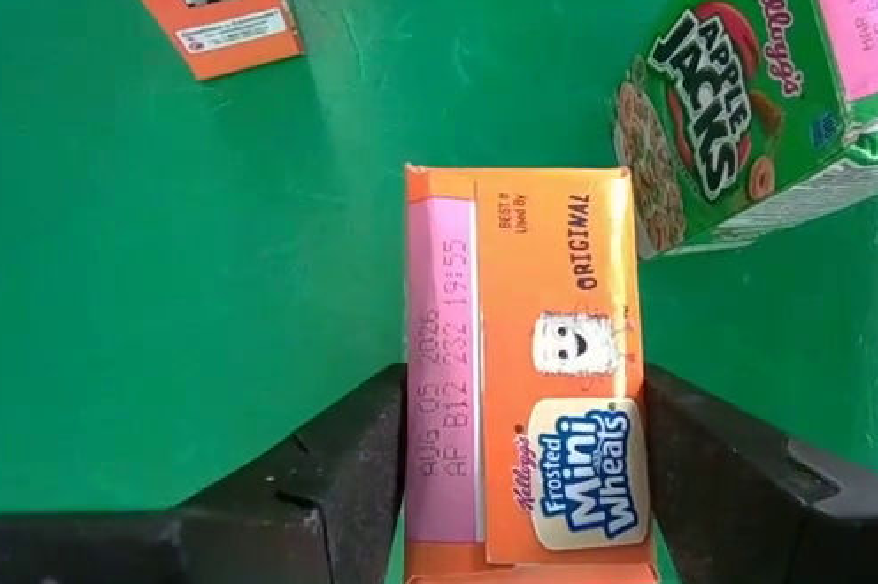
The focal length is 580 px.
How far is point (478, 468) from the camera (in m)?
0.090
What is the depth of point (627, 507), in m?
0.090
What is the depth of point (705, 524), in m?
0.079
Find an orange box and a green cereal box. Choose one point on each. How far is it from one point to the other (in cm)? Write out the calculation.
Orange box: at (528, 517), depth ≈ 8.8 cm
Green cereal box: at (811, 87), depth ≈ 12.5 cm
Offset across the image ≈ 10.3 cm
Depth offset = 12.5 - 8.8 = 3.7 cm
Total distance = √(offset across the image² + depth offset²) = √(10.3² + 3.7²) = 10.9 cm
